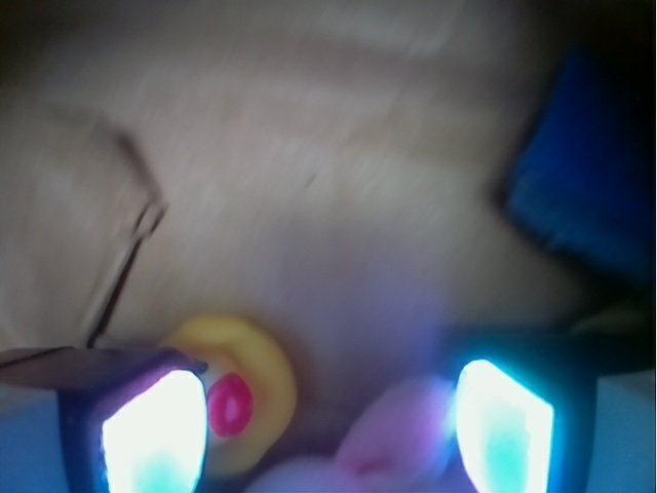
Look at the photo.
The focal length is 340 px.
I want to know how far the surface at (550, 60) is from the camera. The distance between the lens and the surface at (550, 60) is 7.0 cm.
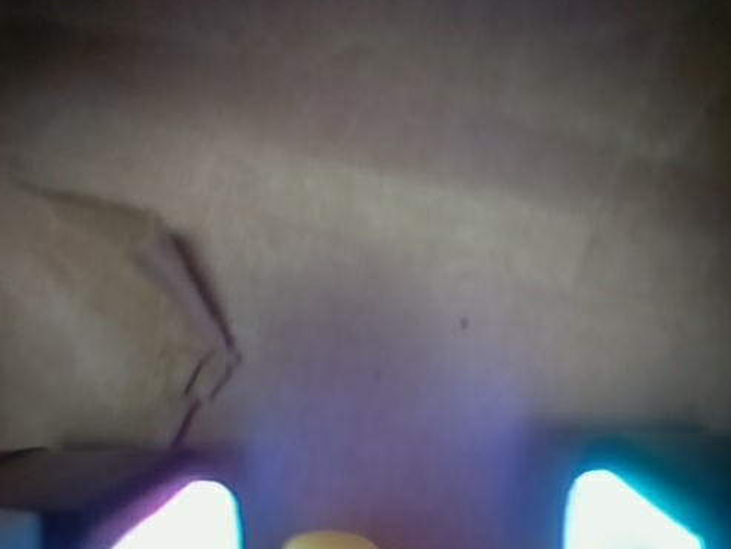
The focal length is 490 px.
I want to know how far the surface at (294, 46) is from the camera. The distance between the lens and the surface at (294, 46) is 6.7 cm.
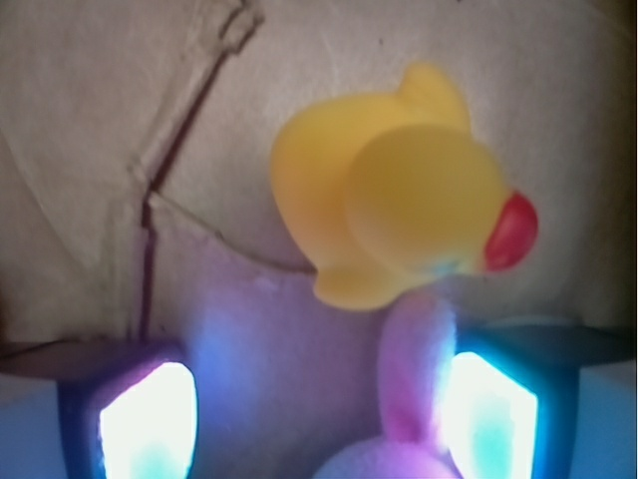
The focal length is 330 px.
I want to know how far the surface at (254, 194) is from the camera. The distance between the lens and the surface at (254, 194) is 5.7 cm.
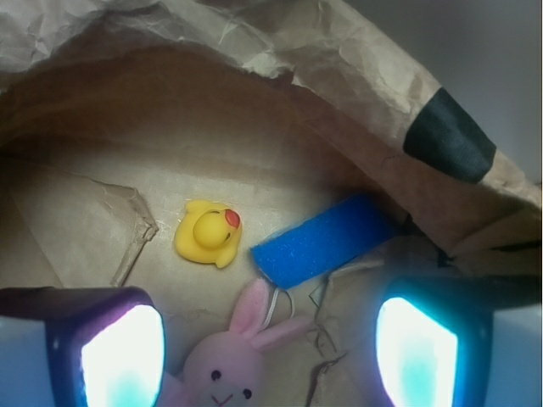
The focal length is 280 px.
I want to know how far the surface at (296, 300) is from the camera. The distance between the lens and the surface at (296, 300) is 14.7 cm.
